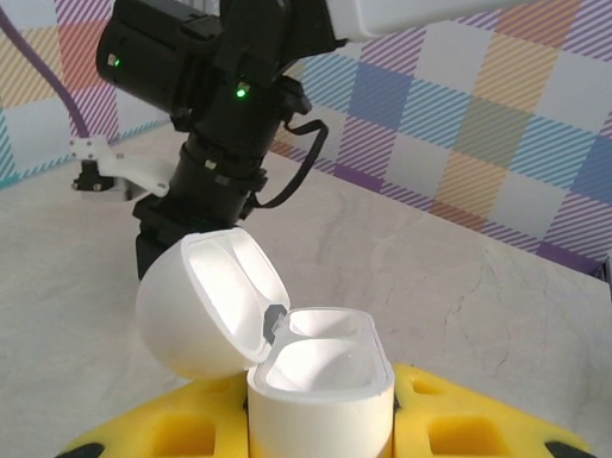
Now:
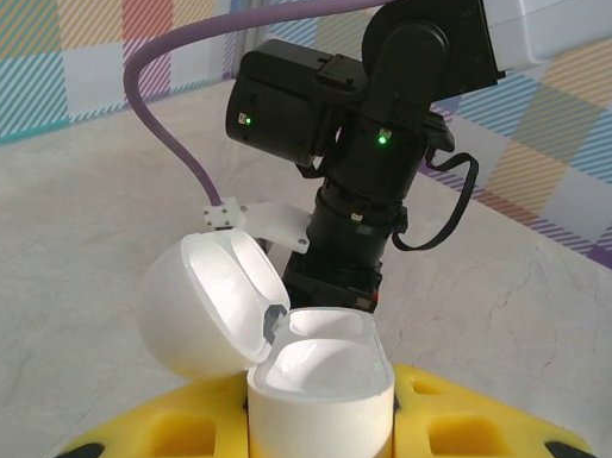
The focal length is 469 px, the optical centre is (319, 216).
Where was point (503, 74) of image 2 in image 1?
moved
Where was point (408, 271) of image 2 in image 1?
[365, 288]
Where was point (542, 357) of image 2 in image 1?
[497, 356]
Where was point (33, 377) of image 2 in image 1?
out of view
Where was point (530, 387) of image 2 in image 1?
[487, 386]
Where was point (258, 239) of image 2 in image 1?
hidden
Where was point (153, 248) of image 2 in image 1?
[110, 295]
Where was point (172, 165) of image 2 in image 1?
[125, 211]
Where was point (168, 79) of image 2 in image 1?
[117, 123]
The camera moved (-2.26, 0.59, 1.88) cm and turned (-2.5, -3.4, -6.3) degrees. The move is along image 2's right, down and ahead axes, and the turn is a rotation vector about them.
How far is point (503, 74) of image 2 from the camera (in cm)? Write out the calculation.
In image 1: it moved, so can't triangulate
Depth ≈ 24.2 cm
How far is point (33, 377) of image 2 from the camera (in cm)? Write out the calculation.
In image 1: out of view, so can't triangulate
Depth ≈ 31.5 cm
